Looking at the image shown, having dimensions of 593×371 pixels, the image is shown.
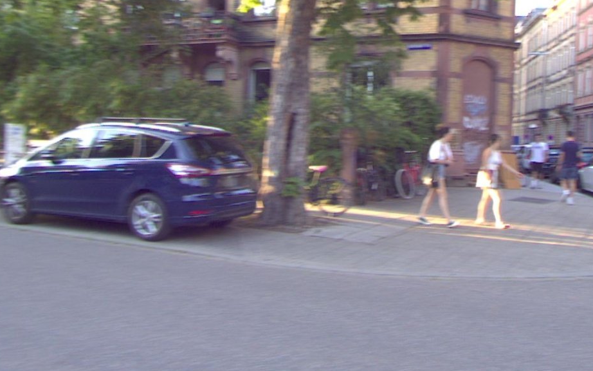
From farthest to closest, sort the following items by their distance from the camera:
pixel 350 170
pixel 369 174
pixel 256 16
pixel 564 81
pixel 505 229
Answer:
1. pixel 564 81
2. pixel 256 16
3. pixel 369 174
4. pixel 350 170
5. pixel 505 229

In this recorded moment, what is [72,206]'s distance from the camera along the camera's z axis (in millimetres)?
10112

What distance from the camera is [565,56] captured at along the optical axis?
59.5 metres

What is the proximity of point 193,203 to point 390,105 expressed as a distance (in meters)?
8.25

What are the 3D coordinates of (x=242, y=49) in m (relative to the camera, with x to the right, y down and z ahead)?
(-1.95, -4.76, 23.10)

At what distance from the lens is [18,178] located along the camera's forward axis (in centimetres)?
1060

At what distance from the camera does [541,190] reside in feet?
58.8

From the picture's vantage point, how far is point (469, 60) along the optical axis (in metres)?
19.9

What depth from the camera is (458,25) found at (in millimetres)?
19458

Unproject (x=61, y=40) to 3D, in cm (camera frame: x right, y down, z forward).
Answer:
(-820, -488, 2260)

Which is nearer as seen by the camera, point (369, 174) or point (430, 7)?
point (369, 174)

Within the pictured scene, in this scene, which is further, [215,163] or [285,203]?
[285,203]

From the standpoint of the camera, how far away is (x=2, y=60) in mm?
21797

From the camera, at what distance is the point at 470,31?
1944 cm

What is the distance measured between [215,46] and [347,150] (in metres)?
10.9

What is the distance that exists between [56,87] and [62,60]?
3.11 metres

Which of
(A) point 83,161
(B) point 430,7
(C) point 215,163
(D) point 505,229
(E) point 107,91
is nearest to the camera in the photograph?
(C) point 215,163

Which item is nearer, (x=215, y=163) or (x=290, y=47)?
(x=215, y=163)

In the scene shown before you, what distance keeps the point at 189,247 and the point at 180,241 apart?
355 mm

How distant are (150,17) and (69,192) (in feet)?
26.1

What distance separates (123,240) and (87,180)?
1.34 m

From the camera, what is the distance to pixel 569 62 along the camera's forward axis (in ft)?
191

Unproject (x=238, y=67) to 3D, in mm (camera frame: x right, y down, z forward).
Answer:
(-2120, -4144, 23264)
